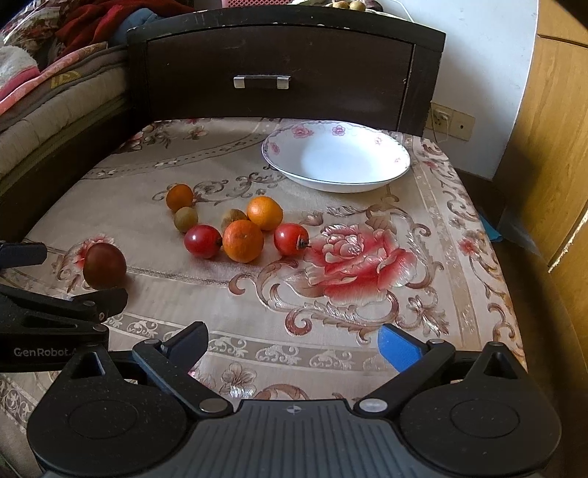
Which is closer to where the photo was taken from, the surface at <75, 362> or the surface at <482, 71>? surface at <75, 362>
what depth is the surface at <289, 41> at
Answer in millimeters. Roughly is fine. 320
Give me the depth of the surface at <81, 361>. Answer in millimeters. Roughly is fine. 63
